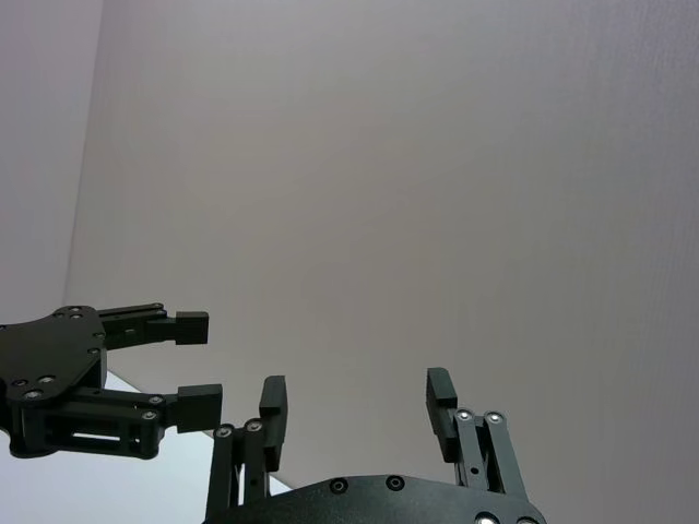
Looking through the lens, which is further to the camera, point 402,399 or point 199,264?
point 199,264

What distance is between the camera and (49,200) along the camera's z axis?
0.662m

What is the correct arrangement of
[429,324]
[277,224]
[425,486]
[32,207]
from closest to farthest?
[425,486], [429,324], [277,224], [32,207]

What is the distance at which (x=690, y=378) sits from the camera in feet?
0.780

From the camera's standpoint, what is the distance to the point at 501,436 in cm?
12.8

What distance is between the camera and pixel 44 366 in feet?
0.554

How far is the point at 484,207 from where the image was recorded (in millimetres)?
314

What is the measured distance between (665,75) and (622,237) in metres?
0.097

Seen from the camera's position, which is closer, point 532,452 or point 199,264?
point 532,452

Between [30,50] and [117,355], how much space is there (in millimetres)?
454

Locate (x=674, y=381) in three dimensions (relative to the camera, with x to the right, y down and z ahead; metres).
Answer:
(0.186, 0.068, 0.242)

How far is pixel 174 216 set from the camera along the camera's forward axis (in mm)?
562

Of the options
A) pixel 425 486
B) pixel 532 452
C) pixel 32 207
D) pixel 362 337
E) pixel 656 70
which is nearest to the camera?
pixel 425 486

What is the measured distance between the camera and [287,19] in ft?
1.463

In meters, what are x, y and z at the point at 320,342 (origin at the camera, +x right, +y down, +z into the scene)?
(-0.024, 0.075, 0.404)

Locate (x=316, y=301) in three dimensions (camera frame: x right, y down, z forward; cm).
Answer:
(-2.8, 3.8, 40.9)

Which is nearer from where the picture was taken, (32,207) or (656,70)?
(656,70)

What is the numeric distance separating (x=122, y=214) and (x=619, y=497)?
2.214 ft

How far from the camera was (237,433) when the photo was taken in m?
0.134

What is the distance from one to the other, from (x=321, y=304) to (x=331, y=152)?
0.143 meters

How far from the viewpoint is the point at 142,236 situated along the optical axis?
0.611 m

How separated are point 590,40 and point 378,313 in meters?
0.245

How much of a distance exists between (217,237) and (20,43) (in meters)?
0.422
